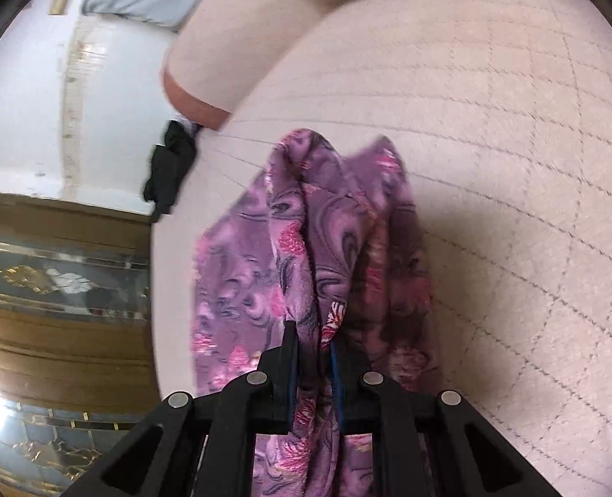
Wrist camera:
### From the camera, how far is the garment at (x=315, y=239)?
A) 2 inches
B) 5 inches
C) 8 inches
B) 5 inches

### Quick sanity check: the cushion at (x=502, y=183) more than 8 inches out from the camera?
A) No
B) Yes
A) No

### What's the distance from my viewpoint to the surface at (x=131, y=134)?
A) 56 inches
B) 32 inches
C) 10 inches
D) 18 inches
B) 32 inches

